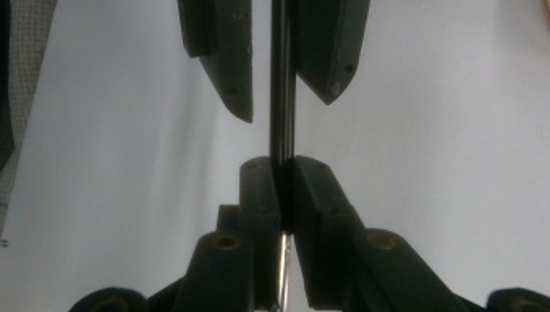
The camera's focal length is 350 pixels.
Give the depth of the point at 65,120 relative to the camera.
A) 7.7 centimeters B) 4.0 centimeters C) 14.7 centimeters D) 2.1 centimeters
C)
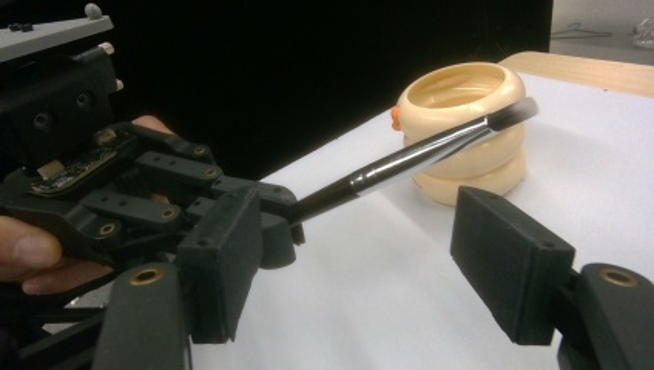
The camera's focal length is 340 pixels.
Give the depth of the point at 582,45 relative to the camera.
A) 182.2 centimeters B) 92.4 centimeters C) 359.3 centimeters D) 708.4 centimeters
A)
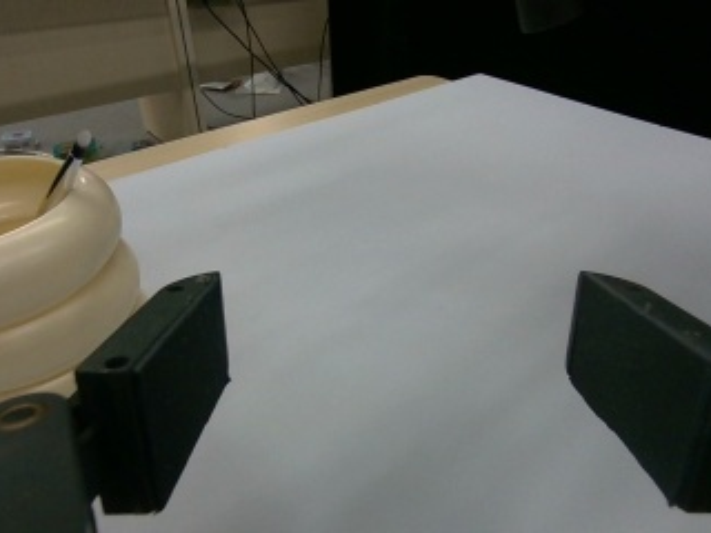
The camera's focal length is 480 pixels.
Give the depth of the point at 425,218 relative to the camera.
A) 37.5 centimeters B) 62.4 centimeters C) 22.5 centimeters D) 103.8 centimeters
A)
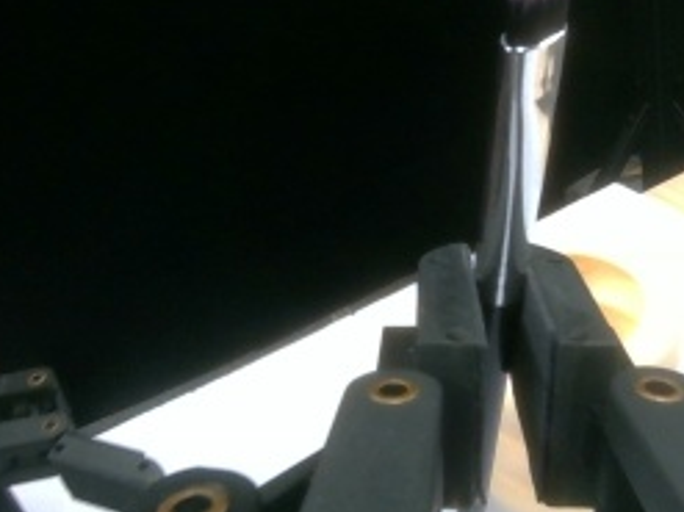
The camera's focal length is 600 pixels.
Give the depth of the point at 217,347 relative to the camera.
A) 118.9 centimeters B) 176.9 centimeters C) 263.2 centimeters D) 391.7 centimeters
A)
